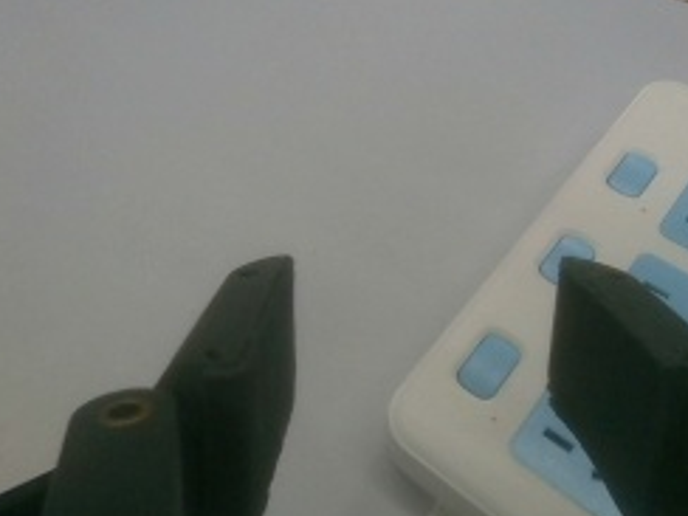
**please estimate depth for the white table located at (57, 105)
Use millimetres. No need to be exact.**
Estimated at 268 millimetres.

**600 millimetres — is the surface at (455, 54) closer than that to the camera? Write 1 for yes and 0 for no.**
1

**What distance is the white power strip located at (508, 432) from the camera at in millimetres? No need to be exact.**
153 millimetres, roughly.

